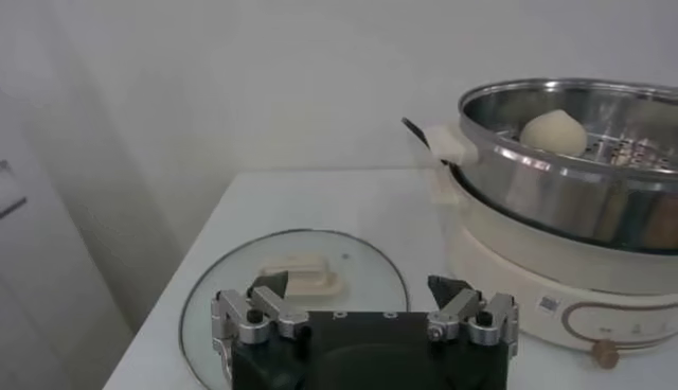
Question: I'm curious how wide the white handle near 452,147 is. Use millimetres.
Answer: 41 millimetres

